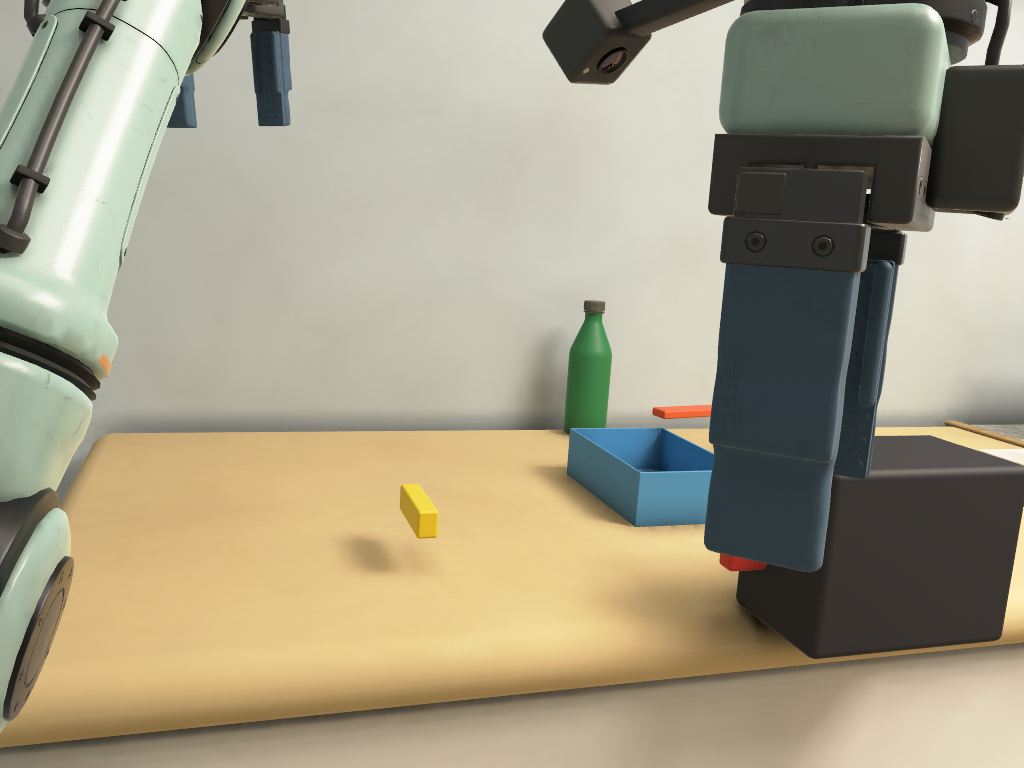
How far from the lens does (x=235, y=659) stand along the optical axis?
0.681 meters

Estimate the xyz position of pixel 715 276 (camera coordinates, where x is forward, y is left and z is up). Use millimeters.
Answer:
(1604, -362, 191)

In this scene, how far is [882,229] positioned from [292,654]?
0.554 meters

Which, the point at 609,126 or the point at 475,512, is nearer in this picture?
the point at 475,512

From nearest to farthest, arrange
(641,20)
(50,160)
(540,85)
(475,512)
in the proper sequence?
1. (641,20)
2. (50,160)
3. (475,512)
4. (540,85)

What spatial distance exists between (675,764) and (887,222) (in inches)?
29.38

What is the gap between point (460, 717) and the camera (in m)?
0.765

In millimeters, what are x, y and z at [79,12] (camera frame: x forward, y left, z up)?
(390, 187, 160)

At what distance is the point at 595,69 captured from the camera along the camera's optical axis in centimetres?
30.0

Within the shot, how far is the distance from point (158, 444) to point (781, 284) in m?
1.190

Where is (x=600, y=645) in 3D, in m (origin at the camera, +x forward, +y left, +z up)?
(0.764, -0.075, -0.221)

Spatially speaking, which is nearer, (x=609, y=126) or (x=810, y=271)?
(x=810, y=271)

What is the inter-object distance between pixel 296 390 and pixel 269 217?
26.9 cm

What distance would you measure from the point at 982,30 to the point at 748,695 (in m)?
0.736

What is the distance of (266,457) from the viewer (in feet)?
4.024

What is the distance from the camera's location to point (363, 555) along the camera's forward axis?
2.939 ft

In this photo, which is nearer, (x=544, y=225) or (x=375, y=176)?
(x=375, y=176)

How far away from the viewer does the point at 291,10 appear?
1314 mm

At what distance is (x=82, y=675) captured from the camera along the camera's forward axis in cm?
64.7

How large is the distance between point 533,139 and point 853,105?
129.2 cm

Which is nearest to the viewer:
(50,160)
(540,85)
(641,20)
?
(641,20)

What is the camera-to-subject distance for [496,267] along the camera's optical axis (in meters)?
1.479

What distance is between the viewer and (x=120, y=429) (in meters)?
1.349
